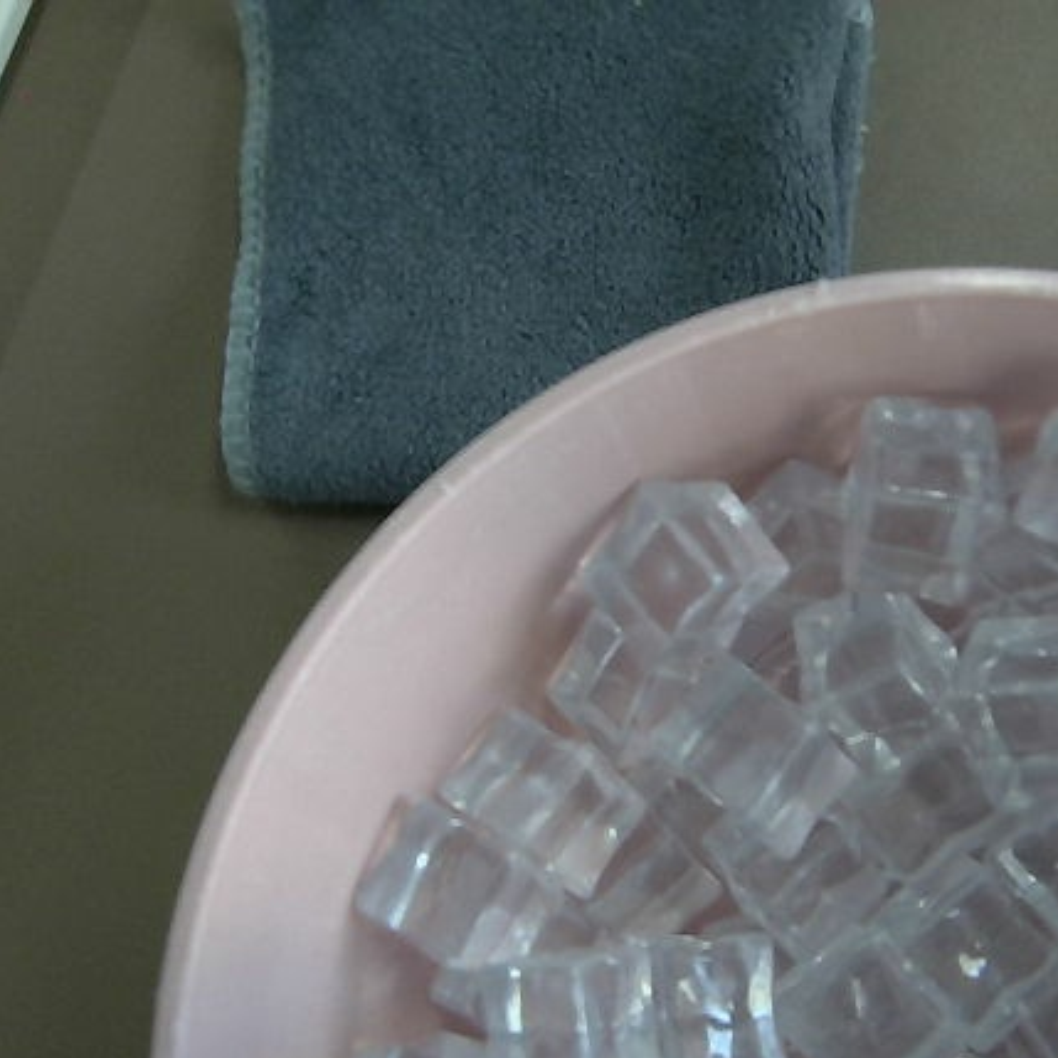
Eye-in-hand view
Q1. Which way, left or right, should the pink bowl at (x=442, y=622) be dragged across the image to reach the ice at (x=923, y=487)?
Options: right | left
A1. right

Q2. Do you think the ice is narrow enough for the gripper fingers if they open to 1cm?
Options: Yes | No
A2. No

